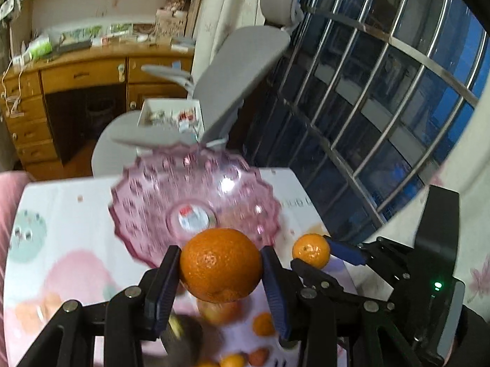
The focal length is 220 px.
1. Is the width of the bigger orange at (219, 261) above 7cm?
No.
